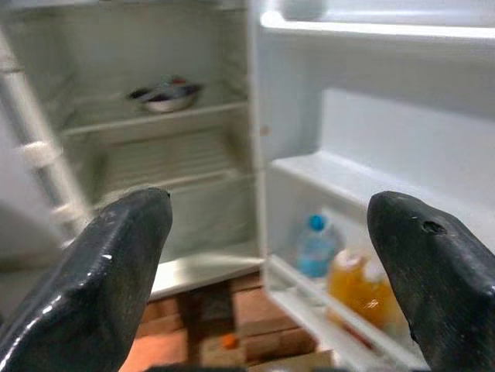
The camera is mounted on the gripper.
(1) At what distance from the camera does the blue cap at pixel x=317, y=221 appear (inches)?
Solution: 21 inches
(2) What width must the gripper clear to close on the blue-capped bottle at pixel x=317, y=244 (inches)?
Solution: 3 inches
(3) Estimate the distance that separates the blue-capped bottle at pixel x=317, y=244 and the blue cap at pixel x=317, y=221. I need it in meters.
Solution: 0.05 meters
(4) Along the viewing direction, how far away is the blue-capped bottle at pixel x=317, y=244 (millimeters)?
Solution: 559 millimeters
